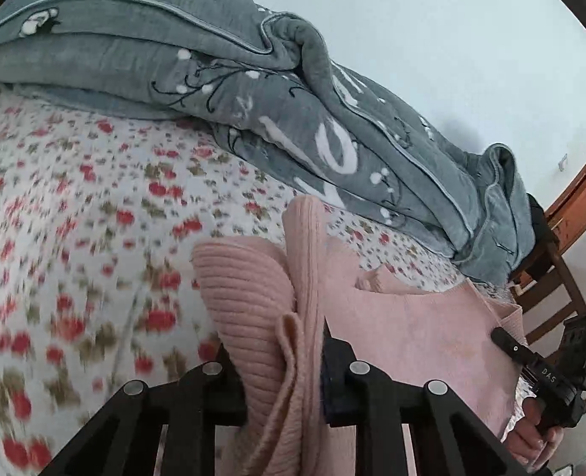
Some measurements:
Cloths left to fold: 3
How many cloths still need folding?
There are 3 cloths left to fold.
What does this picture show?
A black gripper is over a piece of pink cloth lying on a white fabric with a red flower pattern, with a bunched grey-blue patterned cloth behind it.
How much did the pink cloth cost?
The photo can't tell.
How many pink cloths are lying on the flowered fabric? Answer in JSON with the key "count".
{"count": 1}
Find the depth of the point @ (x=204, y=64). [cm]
28.3
